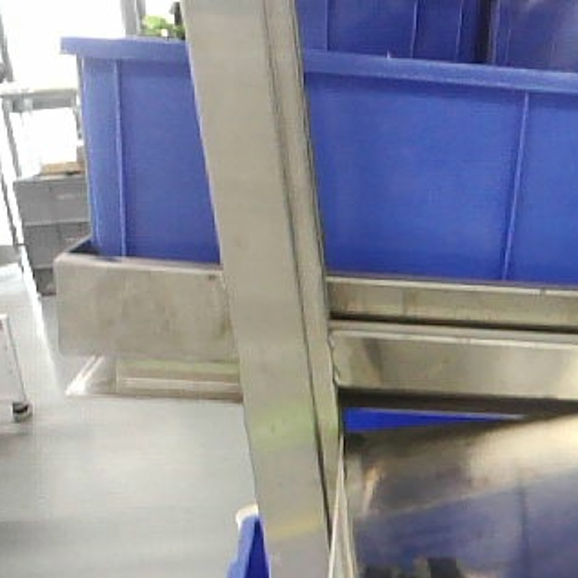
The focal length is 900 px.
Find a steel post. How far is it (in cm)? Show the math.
Pixel: (271, 275)
Opposite edges: (233, 331), (327, 320)
Size in the image = sqrt((327 - 233)^2 + (331 - 320)^2) = 95 px
Real size: about 6.5 cm
Depth = focal length * real size / size in the image = 900 * 6.5 / 95 = 61.6 cm
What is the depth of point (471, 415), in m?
0.647
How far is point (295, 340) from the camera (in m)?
0.625
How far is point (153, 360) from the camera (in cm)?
67.1
